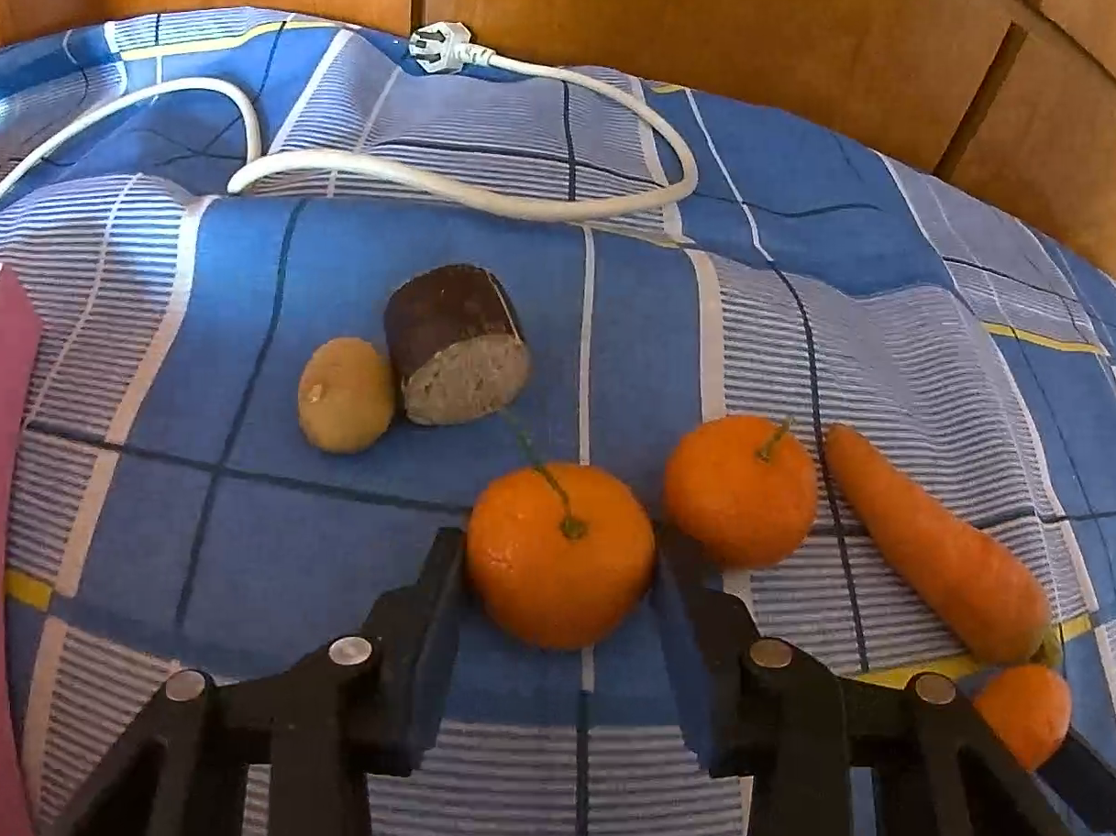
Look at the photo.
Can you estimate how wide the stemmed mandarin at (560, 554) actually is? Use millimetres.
Close to 38 mm.

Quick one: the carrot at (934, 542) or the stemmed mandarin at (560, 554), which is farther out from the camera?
The carrot sits farther back.

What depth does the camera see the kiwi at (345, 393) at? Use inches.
5.0 in.

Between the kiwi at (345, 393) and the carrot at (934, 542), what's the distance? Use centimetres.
Approximately 16.2 cm.

